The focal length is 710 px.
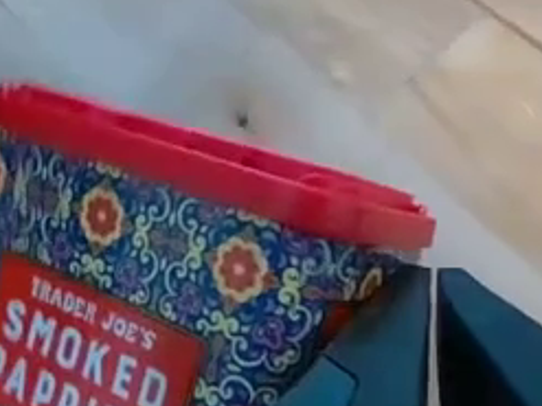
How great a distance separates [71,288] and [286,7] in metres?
0.11

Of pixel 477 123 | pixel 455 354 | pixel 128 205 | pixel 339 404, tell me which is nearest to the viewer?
pixel 339 404

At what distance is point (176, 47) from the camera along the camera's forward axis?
7.78 inches

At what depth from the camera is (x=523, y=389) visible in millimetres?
65

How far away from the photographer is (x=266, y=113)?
182 mm

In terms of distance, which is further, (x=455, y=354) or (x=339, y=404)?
(x=455, y=354)

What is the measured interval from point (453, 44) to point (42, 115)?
10.6 centimetres

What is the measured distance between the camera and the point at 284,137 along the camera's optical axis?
17.8 centimetres

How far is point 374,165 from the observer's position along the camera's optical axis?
169mm

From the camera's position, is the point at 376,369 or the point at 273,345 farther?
the point at 273,345

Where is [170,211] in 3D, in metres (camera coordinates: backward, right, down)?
(-0.107, -0.014, 0.001)

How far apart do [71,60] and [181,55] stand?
32 mm

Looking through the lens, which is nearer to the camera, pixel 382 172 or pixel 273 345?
pixel 273 345

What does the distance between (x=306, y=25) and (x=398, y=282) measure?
0.364ft

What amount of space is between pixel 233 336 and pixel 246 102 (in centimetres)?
9.5

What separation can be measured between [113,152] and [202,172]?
0.01 m

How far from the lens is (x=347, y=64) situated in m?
0.18

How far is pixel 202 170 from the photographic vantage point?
106 millimetres

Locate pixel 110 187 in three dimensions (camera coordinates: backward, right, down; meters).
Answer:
(-0.111, -0.024, -0.002)

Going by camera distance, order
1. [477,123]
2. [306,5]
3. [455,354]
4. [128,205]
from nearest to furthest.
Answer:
[455,354] < [128,205] < [477,123] < [306,5]

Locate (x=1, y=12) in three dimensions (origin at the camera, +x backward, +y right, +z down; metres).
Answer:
(-0.218, -0.079, -0.057)

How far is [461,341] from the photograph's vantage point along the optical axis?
0.266ft

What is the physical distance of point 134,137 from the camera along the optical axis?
11.0cm
